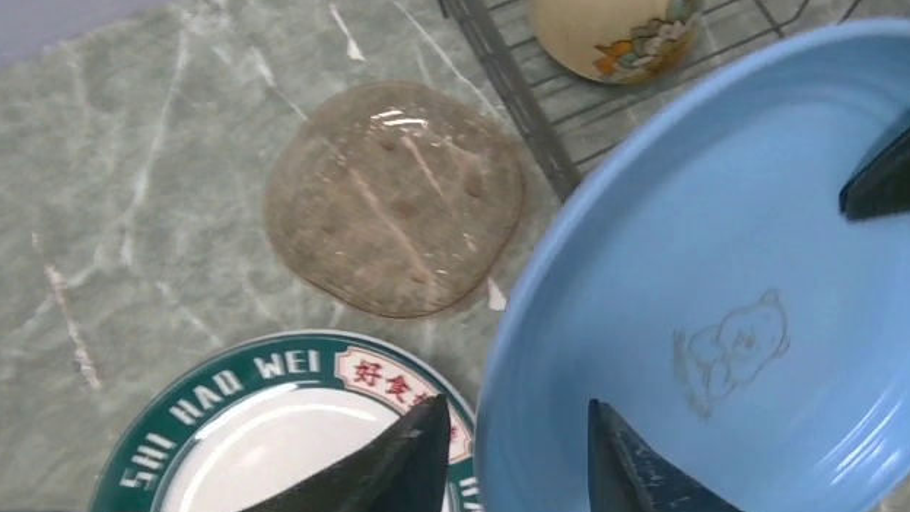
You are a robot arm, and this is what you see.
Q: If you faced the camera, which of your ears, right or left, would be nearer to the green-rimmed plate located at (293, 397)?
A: right
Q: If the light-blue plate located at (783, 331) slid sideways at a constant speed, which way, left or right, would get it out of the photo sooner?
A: right
